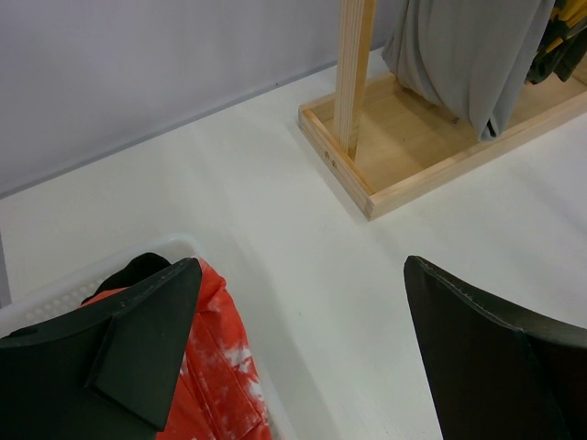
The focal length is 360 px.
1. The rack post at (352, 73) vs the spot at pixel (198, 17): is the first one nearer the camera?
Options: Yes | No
Yes
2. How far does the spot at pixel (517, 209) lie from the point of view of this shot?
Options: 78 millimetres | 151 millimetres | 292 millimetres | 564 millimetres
564 millimetres
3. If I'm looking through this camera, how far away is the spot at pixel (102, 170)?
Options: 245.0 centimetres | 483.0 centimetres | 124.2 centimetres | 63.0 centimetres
63.0 centimetres
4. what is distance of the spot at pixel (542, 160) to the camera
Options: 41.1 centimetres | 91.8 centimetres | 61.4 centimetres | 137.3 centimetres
61.4 centimetres
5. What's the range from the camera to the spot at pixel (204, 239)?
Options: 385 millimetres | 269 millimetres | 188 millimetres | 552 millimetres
552 millimetres
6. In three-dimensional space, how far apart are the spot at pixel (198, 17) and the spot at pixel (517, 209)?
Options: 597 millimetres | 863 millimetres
597 millimetres
